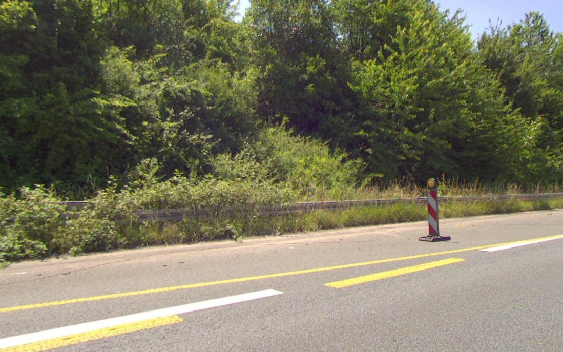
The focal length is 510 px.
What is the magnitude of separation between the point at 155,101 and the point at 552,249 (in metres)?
12.5

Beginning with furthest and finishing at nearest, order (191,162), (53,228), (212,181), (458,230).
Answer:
(191,162) > (458,230) > (212,181) > (53,228)

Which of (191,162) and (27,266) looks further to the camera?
(191,162)

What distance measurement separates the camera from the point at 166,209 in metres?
12.1

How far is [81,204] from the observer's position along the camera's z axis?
35.7 feet

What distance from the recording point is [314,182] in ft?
61.6

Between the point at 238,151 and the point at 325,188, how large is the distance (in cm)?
370

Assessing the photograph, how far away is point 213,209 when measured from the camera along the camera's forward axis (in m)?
12.9

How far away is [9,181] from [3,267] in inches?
199

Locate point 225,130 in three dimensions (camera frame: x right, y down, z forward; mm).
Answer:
(-2022, -1544, 18089)

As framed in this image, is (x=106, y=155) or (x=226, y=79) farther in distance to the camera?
(x=226, y=79)

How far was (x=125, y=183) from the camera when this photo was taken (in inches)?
553

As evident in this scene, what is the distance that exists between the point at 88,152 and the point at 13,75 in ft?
8.66

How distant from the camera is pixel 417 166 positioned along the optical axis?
2845 centimetres

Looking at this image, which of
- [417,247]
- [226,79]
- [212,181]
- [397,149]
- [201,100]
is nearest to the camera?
[417,247]

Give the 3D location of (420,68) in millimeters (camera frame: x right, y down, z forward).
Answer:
(6713, -4988, 24882)

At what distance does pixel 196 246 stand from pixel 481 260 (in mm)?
5687

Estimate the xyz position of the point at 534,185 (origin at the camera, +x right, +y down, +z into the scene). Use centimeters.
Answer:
(1578, 59, 3227)

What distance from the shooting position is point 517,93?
34118mm

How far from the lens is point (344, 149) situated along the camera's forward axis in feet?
76.4

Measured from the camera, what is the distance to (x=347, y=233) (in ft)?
45.1

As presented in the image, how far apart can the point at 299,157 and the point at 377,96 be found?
8101 mm

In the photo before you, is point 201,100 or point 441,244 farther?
point 201,100
